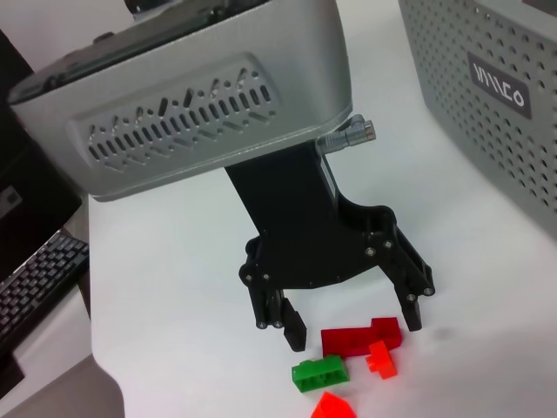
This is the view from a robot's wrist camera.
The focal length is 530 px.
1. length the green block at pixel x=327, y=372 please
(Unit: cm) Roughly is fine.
3 centimetres
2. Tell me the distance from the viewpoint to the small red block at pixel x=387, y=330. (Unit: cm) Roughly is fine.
32 centimetres
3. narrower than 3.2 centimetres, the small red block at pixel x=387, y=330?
yes
